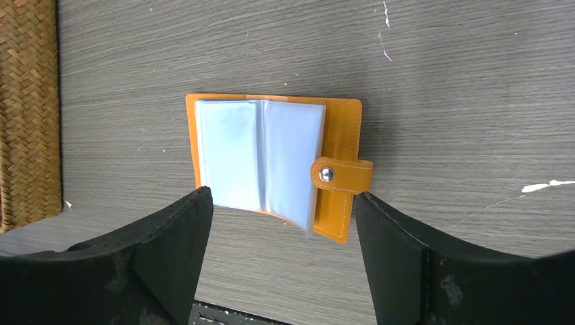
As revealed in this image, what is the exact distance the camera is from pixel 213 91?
0.852 ft

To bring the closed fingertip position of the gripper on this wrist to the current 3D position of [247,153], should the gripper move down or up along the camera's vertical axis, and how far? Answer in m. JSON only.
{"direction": "up", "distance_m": 0.025}

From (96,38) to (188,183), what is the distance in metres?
0.177

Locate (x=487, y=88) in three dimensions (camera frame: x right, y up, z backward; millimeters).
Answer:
(125, 47, -182)

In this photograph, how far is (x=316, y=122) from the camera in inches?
7.85

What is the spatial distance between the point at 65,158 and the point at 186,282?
1.159ft

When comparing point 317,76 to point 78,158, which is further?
point 78,158

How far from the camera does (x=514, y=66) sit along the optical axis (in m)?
0.175

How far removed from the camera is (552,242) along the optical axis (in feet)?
0.616

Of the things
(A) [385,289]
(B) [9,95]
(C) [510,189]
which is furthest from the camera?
(B) [9,95]

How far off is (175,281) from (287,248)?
0.174 meters

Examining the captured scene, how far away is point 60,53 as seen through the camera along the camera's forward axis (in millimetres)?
323

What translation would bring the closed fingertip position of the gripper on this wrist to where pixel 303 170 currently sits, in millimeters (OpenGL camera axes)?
(13, 12, -64)

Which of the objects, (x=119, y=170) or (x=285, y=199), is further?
(x=119, y=170)

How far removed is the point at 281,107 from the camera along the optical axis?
21.9 cm

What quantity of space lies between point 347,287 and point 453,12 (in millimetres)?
220

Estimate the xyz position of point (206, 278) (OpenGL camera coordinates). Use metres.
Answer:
(-0.090, -0.125, -0.317)

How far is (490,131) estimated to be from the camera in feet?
0.614

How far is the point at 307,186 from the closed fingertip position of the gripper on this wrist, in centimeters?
6.5

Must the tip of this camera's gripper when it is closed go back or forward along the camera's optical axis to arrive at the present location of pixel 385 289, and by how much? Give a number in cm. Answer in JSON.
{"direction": "back", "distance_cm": 4.5}

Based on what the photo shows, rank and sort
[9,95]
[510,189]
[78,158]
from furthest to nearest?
[78,158], [9,95], [510,189]

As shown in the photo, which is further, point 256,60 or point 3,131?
point 3,131

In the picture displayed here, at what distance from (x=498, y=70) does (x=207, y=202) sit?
7.42 inches

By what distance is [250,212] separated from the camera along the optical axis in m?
0.275

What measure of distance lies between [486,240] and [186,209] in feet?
0.662

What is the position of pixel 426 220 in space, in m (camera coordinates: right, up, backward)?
(0.101, -0.042, -0.215)

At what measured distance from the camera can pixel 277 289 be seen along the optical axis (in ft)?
0.930
